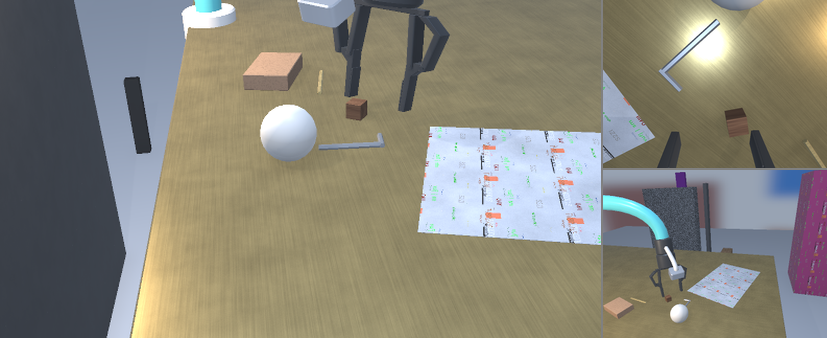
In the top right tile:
In the plane normal to the approach direction, the tool must move to align with the hex key by 2.5 cm to the left and 7.2 cm up.
The driver bit is located 11.3 cm from the end effector's fingertips.
From the lens, the hex key is about 12.5 cm away.
